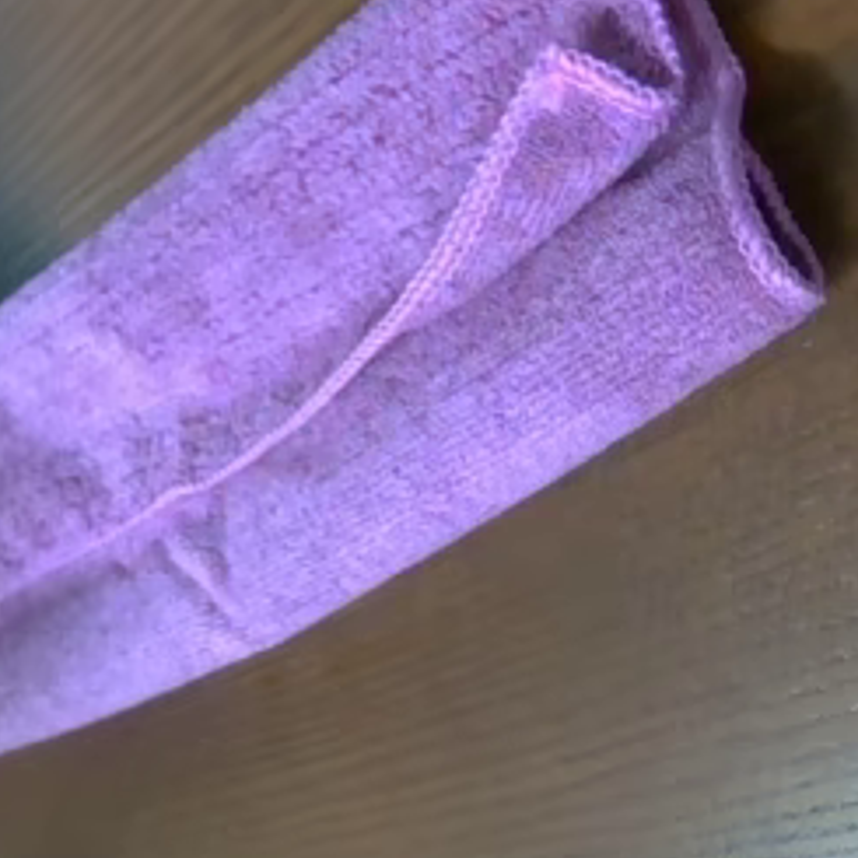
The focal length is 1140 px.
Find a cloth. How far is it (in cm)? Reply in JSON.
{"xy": [467, 253], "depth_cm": 21.2}
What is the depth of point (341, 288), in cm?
23.6
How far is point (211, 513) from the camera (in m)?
0.269
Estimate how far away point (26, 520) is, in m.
0.297
